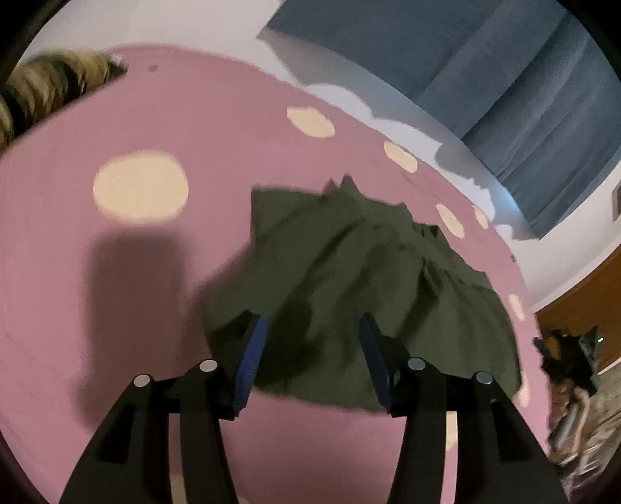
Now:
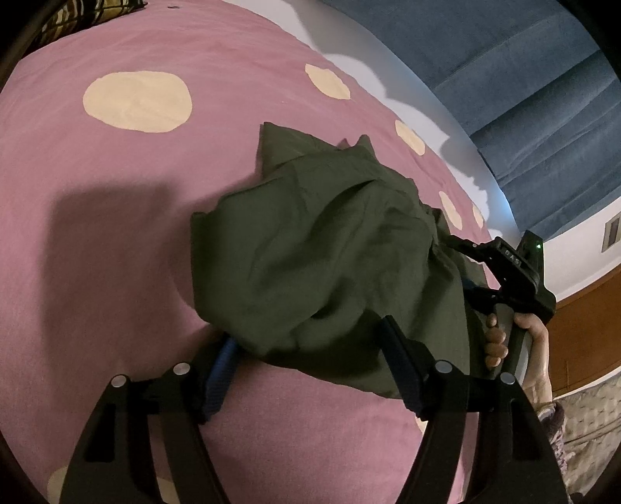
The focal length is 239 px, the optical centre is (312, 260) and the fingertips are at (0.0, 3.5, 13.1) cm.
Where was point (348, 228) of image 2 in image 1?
[330, 281]
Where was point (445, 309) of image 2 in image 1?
[430, 326]
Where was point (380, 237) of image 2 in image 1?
[361, 280]
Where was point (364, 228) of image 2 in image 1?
[345, 277]
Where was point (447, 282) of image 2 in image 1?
[430, 301]
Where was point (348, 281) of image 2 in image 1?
[332, 331]
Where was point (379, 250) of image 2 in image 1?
[360, 293]
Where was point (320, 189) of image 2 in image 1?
[303, 251]
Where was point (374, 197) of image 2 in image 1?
[354, 242]
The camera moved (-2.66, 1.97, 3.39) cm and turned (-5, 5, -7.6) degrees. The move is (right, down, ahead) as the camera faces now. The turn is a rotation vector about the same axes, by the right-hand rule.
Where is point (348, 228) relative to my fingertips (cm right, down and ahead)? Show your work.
Match in image 1: (330, 281)
Lens distortion: small
Without the rotation = (330, 281) rotated by (5, -5, 7.6) degrees = (308, 261)
Shift in x = 308 - 348 = -40 px
Pixels from centre = 308 - 312 = -4 px
Depth = (focal length * move right - pixels from centre * move ahead) / shift = (239 * (-2.66) - (-4) * 3.39) / (-40) = (-635.74 - (-13.56)) / (-40) = -622.18 / (-40) = 15.6 cm
Right of the camera = (x - centre x) * depth / focal length = (348 - 312) * 15.6 / 239 = 2.3 cm
Down from the camera = (y - centre y) * depth / focal length = (228 - 260) * 15.6 / 239 = -2.1 cm
From the fingertips = (right, down, depth) - fingertips = (2.3, -2.1, 15.6) - (0.0, 3.5, 13.1) = (2.3, -5.6, 2.5) cm
Would the fingertips close on that exact spot? no
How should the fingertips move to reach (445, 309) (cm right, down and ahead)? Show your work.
Match in image 1: (430, 326)
Lens distortion: too large to triangulate
Estimated depth ~ 16.6 cm
Right of the camera ~ 10.6 cm
Down from the camera ~ 4.0 cm
From the fingertips = (right, down, depth) - fingertips = (10.6, 4.0, 16.6) - (0.0, 3.5, 13.1) = (10.6, 0.5, 3.5) cm
Would the fingertips close on that exact spot? no
